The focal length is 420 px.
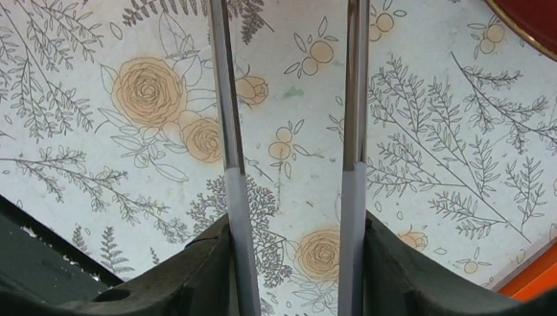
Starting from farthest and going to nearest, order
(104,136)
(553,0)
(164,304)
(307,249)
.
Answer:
(307,249) > (104,136) > (553,0) > (164,304)

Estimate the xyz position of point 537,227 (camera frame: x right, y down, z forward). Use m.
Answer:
(0.168, 0.045, 0.257)

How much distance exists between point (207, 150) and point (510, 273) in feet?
0.71

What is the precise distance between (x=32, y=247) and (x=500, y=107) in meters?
0.30

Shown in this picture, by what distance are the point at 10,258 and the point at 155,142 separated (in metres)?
0.13

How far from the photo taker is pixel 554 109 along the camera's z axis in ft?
0.76

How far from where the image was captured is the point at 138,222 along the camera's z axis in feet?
0.87

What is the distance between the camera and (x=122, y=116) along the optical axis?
24.2cm

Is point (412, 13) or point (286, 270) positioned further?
point (286, 270)

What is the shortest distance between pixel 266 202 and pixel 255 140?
0.04m

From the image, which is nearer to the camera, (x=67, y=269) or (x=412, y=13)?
(x=412, y=13)

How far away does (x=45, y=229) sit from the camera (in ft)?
0.89

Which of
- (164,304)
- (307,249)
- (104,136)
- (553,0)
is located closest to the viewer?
(164,304)

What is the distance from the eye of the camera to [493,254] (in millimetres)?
265

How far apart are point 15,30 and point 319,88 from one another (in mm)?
165

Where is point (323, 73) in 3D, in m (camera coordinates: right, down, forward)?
(0.025, -0.047, 0.230)

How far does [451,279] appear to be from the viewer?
8.2 cm

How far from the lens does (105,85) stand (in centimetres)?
23.6

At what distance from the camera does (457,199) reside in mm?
253

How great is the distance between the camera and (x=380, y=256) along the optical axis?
97 mm

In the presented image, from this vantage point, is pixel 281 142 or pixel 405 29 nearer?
pixel 405 29

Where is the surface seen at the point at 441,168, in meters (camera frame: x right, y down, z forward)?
(0.099, 0.006, 0.246)

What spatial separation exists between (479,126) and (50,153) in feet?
0.83
